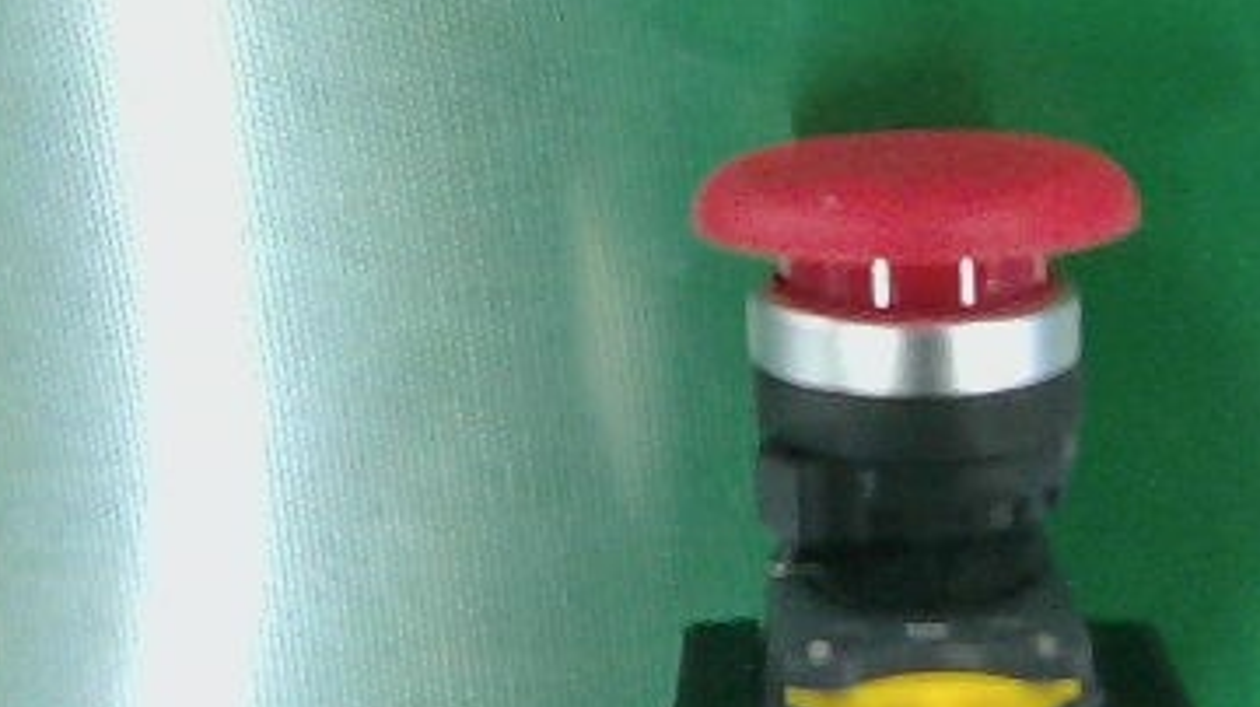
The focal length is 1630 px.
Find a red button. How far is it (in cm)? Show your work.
Pixel: (873, 222)
Opposite edges: (698, 224), (1135, 224)
Apparent size = 1135 - 698 = 437 px
Actual size ≈ 3.9 cm
Depth = focal length × actual size / apparent size = 1630 × 3.9 / 437 = 14.5 cm
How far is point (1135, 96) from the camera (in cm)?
15.9
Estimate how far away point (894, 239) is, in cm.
13.9
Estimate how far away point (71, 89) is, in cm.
16.7
